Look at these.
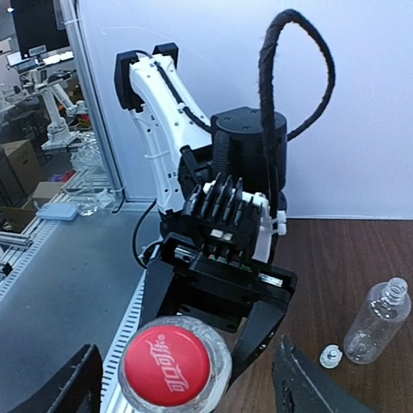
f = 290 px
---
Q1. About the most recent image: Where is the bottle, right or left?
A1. right

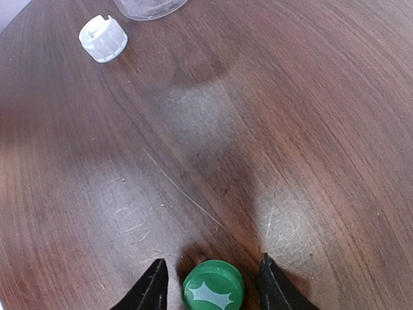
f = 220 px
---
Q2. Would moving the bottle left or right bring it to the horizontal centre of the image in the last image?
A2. right

